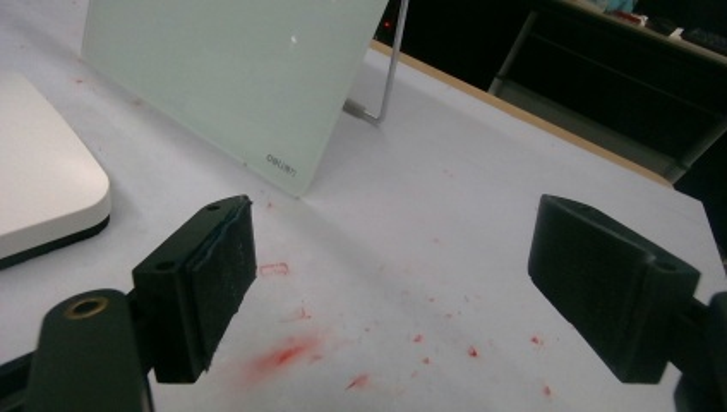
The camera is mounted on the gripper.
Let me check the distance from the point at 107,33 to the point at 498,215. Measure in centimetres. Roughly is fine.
Roughly 31 centimetres

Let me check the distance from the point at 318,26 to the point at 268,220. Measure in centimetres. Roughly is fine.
Roughly 11 centimetres

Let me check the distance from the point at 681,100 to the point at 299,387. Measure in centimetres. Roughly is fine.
Roughly 169 centimetres

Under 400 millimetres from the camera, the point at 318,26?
Yes

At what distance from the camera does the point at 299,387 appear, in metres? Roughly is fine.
Roughly 0.15 metres

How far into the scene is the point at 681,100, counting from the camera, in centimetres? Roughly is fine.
Roughly 130 centimetres

